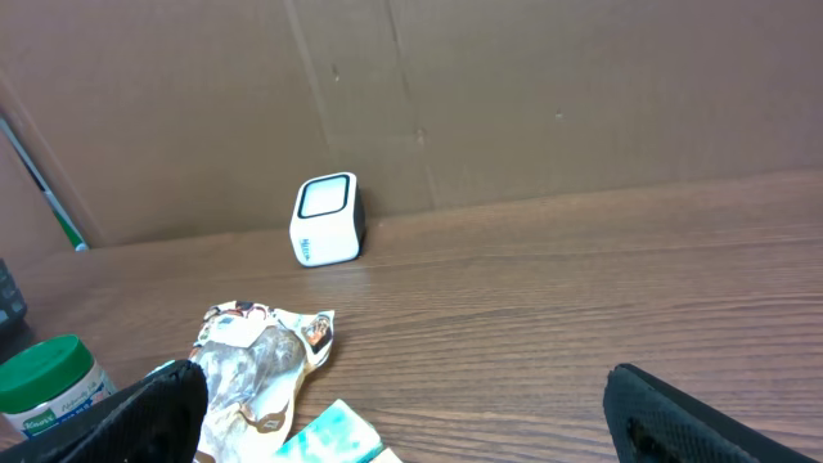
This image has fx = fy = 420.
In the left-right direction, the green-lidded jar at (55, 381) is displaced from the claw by 28.2 centimeters to the left.
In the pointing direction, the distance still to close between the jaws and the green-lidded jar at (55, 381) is 17.5 centimeters.
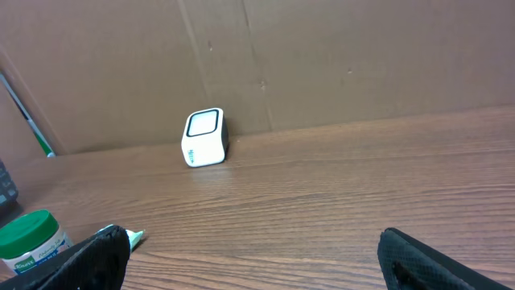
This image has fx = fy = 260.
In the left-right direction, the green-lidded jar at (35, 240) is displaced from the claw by 28.2 centimeters to the left.
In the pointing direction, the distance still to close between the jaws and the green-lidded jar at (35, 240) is 17.5 centimeters.
